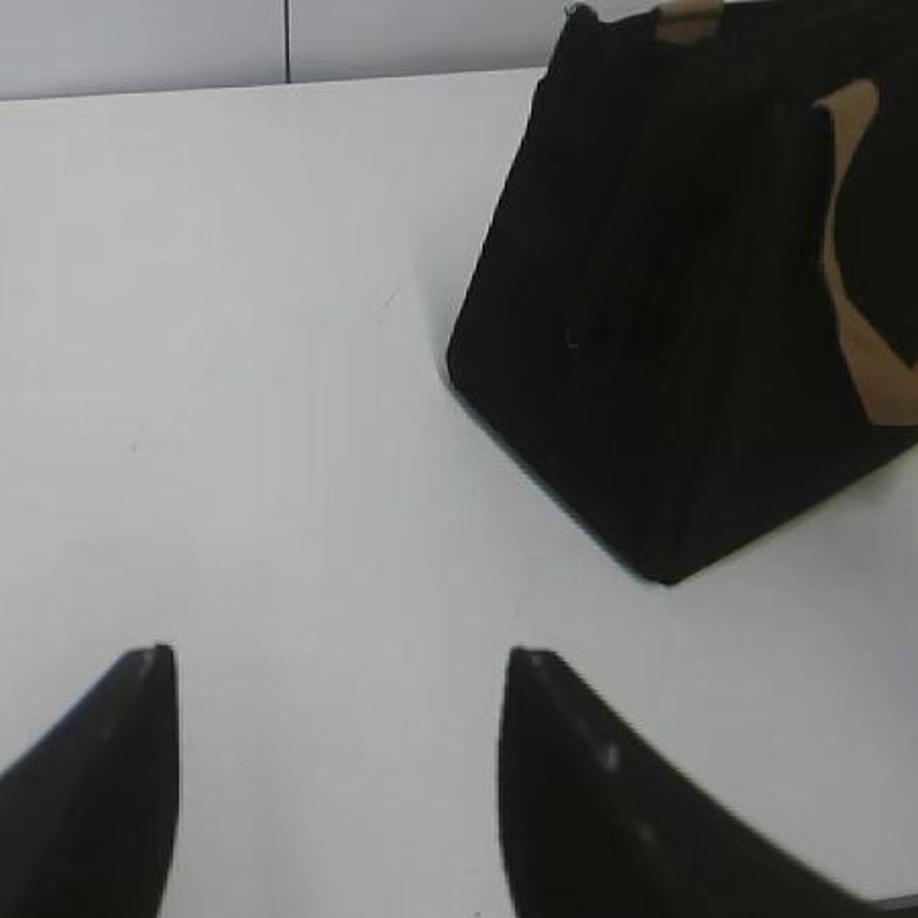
The black bag at 705,334 is to the right of the end effector, true? Answer yes or no.
=> yes
How far to go forward till I'm level with the black bag at 705,334?
=> The black bag at 705,334 is 23.0cm ahead.
